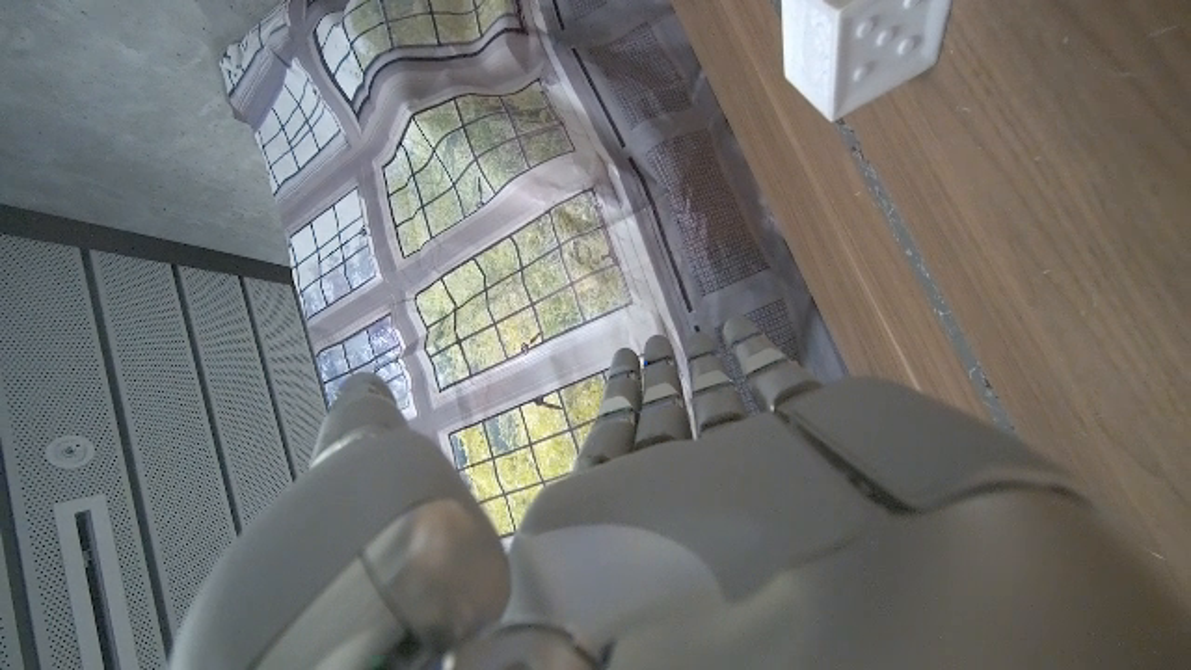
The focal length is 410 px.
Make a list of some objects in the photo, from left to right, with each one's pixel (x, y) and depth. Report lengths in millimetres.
1. printed window backdrop: [332, 255], 771 mm
2. printed window backdrop: [378, 348], 740 mm
3. printed window backdrop: [453, 157], 633 mm
4. printed window backdrop: [505, 460], 622 mm
5. printed window backdrop: [559, 272], 585 mm
6. white dice: [842, 54], 198 mm

